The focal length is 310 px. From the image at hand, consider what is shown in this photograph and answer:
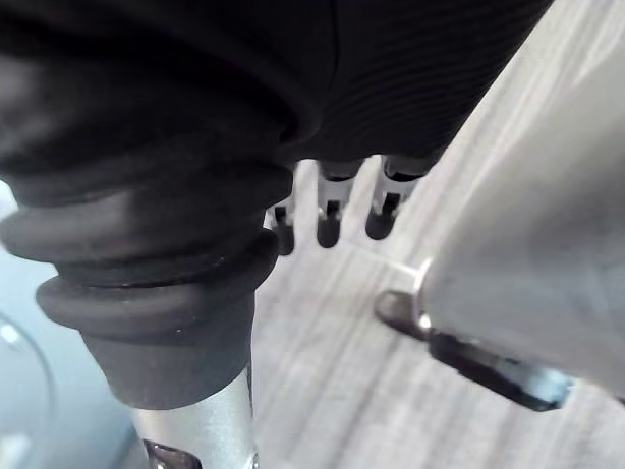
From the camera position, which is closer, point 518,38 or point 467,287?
point 518,38

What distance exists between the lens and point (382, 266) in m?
0.572

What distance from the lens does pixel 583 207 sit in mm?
122

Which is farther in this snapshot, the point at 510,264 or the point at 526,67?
the point at 526,67

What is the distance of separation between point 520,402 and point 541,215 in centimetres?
15.1

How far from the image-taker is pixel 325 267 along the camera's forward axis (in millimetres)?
585

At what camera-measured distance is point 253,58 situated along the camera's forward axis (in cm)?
4.7

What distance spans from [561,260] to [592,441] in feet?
1.868

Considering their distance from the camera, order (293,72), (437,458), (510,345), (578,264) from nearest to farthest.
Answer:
(293,72) → (578,264) → (510,345) → (437,458)

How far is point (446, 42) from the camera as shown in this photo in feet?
0.184

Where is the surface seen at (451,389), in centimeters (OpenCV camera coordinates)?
(23.2, 25.9, 51.0)

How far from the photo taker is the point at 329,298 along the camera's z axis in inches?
22.43

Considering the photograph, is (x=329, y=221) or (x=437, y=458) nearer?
(x=329, y=221)

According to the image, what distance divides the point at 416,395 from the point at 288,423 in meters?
0.227

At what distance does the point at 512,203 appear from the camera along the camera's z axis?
156mm

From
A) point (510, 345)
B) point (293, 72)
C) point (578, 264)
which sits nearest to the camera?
point (293, 72)

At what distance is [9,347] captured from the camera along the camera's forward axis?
35.5 centimetres

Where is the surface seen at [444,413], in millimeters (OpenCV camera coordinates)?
(218, 297, 502)

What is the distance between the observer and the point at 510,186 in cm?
16.1

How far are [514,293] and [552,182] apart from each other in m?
0.058

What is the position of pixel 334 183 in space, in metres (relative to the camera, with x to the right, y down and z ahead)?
(0.012, -0.028, 0.170)

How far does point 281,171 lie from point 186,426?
0.069 meters

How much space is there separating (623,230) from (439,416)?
50.6cm
